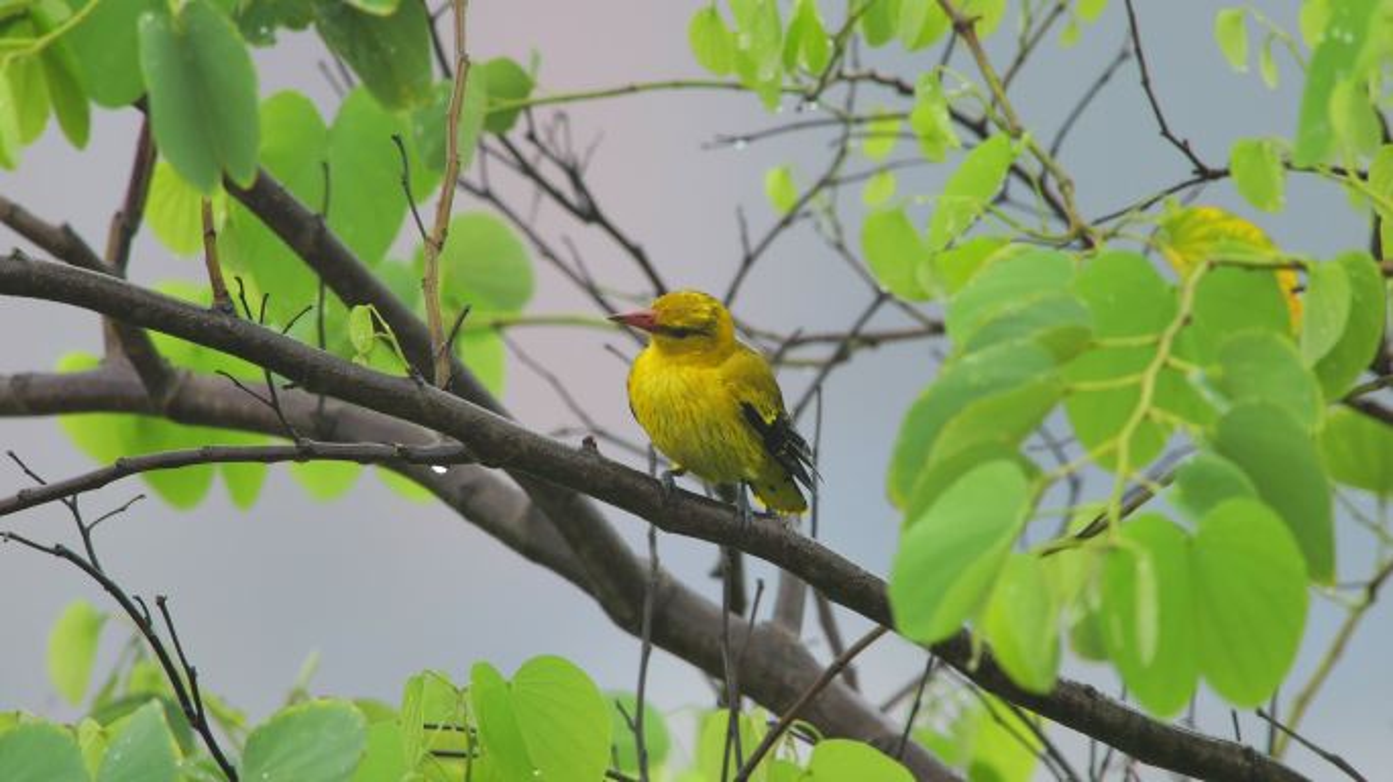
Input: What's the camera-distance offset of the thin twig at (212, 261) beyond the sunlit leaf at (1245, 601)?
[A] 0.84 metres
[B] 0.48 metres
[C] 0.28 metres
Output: B
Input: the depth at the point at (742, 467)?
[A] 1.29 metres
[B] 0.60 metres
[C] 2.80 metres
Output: C
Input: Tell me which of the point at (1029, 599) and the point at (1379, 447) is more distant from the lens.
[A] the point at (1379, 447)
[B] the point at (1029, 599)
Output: A
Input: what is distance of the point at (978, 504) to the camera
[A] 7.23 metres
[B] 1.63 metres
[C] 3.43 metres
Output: B
